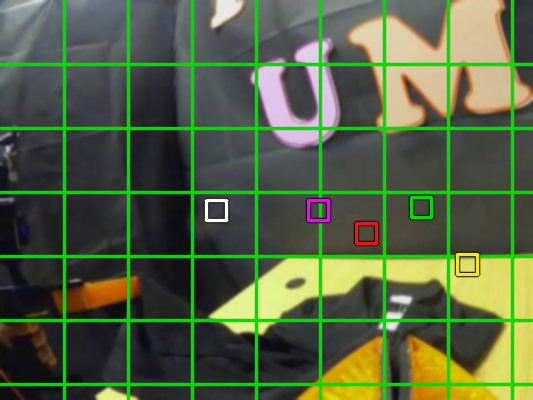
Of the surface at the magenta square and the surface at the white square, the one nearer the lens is the surface at the magenta square.
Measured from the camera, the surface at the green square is 68.4 centimetres away.
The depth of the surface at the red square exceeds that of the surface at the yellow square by 25.5 centimetres.
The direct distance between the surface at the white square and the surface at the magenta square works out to 43.6 centimetres.
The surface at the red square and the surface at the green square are 18.0 centimetres apart.
